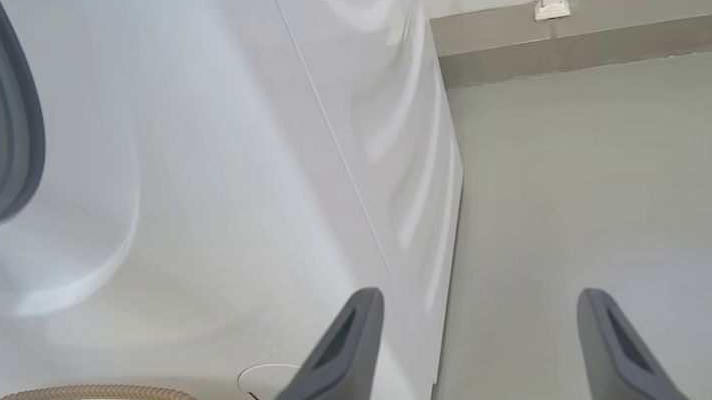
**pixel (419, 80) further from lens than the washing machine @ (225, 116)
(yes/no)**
Yes.

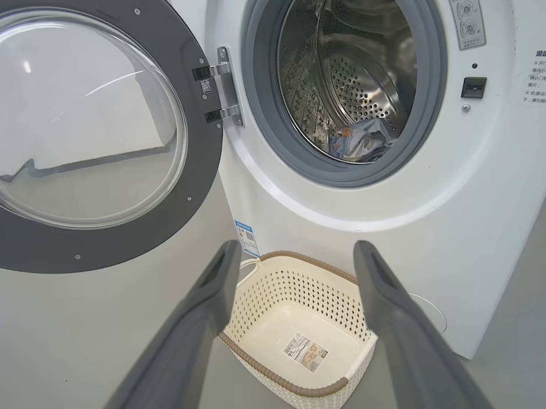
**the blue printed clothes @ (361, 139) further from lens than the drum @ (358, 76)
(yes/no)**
No.

